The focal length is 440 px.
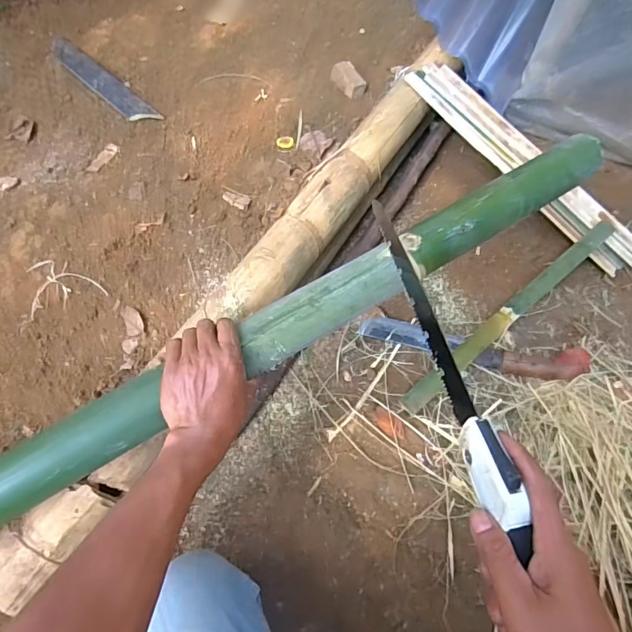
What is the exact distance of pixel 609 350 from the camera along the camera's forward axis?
2.310ft

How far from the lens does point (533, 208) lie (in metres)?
0.55

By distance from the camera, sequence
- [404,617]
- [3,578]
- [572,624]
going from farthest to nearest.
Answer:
[404,617]
[3,578]
[572,624]

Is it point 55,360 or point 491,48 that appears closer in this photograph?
point 55,360

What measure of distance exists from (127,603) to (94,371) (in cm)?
37.6

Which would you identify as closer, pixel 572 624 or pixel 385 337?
pixel 572 624

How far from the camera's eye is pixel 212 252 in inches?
24.92

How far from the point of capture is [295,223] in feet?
2.07

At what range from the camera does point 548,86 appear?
0.82 metres

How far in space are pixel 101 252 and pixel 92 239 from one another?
0.03m

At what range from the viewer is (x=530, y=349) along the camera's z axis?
0.70 metres

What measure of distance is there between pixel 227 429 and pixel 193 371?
0.212ft

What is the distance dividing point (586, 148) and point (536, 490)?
46.5 centimetres

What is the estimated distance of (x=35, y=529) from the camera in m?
0.45

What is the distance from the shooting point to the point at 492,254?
790mm

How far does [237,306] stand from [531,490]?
1.272ft

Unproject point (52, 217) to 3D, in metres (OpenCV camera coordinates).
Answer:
(-0.408, -0.152, 0.677)

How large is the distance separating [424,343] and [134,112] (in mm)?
644

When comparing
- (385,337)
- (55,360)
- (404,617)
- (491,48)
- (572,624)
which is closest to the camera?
(572,624)

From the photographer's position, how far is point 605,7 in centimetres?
68.8

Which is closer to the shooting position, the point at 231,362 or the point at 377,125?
the point at 231,362

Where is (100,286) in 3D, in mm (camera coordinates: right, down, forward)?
(-307, -43, 624)

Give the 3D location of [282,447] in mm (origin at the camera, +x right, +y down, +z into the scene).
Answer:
(-50, 195, 647)
